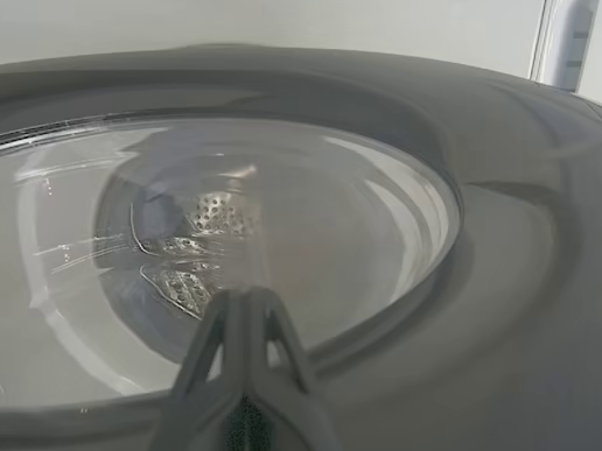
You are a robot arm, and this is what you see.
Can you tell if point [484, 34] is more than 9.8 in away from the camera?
Yes.
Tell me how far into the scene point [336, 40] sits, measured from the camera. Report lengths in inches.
16.9
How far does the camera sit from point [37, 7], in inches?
17.2
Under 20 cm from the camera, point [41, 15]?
No.
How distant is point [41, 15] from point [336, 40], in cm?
23.9
